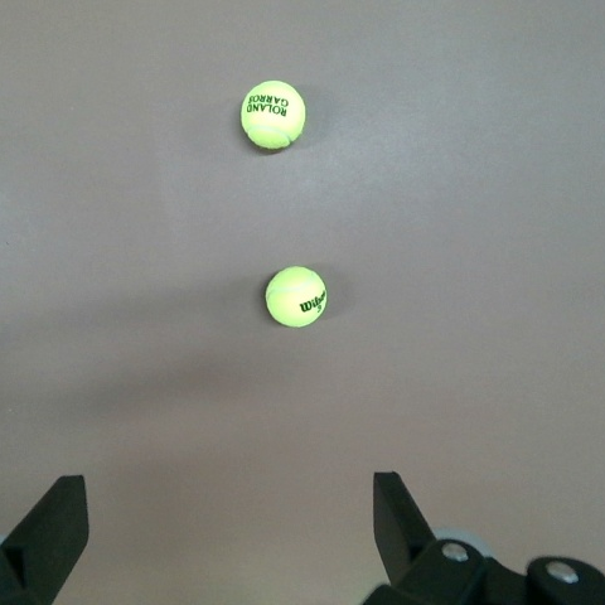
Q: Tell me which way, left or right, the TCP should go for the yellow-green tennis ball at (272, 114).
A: right
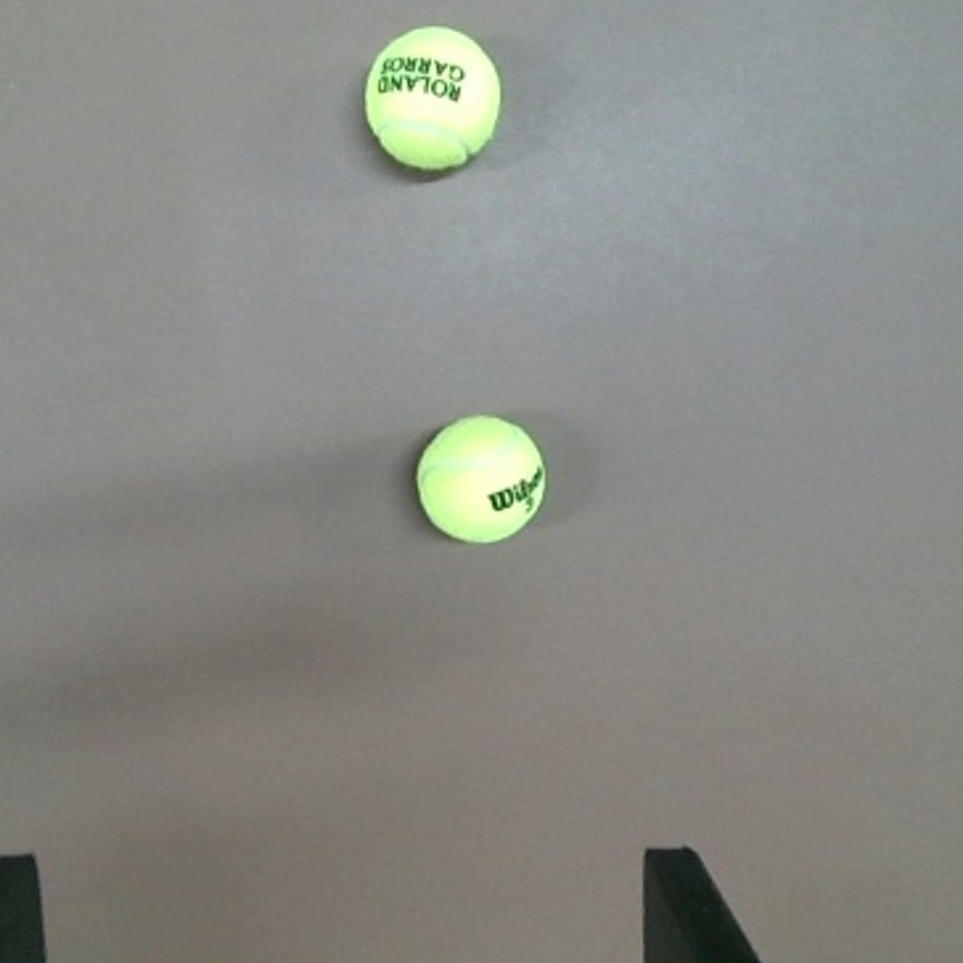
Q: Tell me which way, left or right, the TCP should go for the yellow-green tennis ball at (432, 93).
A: right
